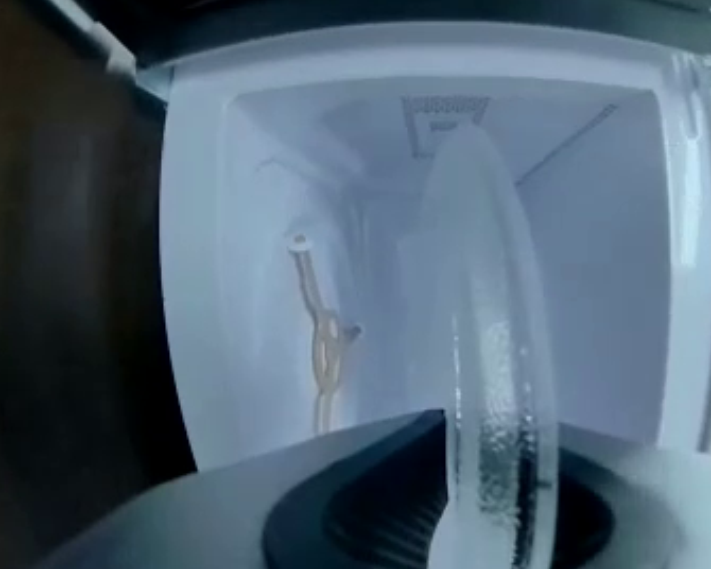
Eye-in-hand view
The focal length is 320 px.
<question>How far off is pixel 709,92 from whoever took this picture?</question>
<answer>~67 mm</answer>
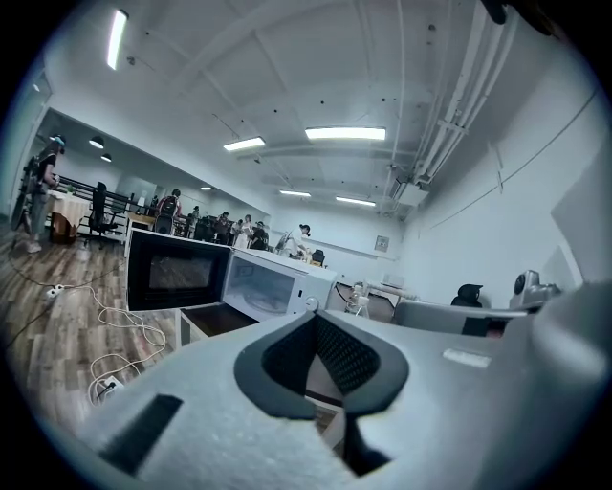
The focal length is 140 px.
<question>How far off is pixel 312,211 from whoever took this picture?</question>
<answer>~5867 mm</answer>
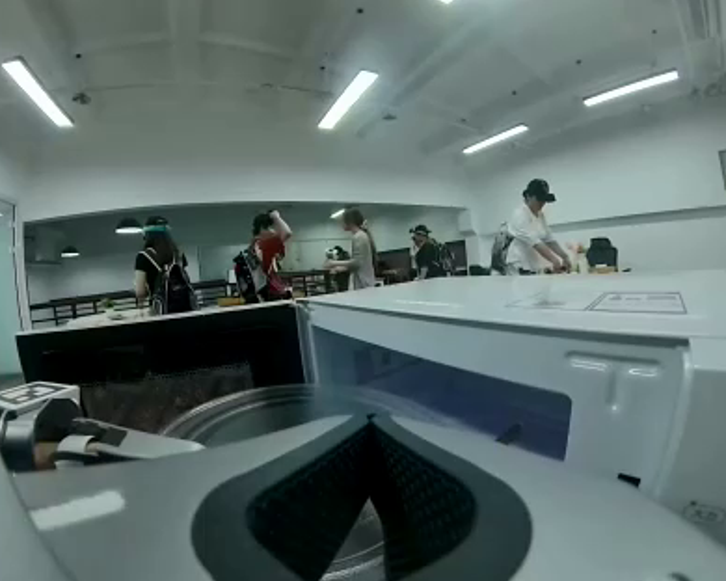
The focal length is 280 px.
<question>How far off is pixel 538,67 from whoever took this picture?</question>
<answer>~2853 mm</answer>
